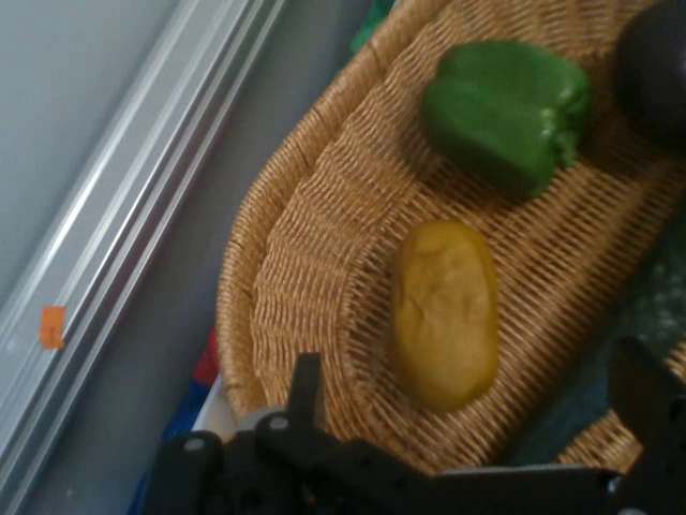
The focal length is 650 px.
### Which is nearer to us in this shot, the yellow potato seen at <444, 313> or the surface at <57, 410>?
The yellow potato seen at <444, 313>

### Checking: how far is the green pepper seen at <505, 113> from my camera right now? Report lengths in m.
0.327 meters

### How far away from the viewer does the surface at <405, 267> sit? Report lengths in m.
0.331 meters

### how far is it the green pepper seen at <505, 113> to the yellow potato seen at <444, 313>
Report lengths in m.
0.105 meters

